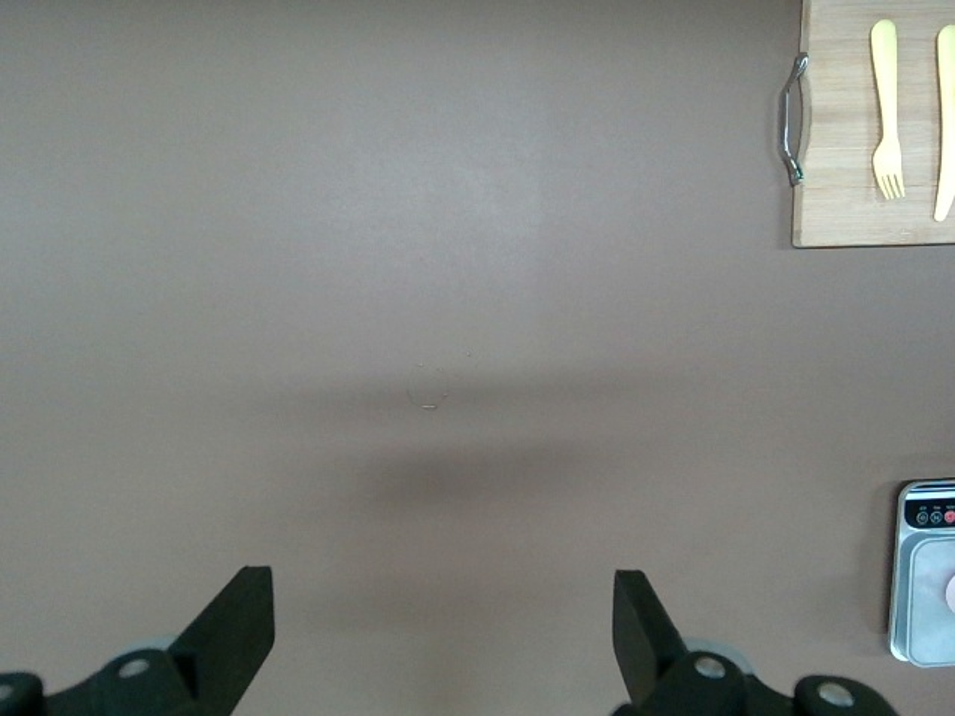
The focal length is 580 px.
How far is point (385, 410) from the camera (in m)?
0.581
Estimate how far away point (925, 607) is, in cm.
60.3
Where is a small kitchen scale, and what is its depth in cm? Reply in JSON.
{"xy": [922, 578], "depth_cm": 59.7}
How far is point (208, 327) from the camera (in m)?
0.562
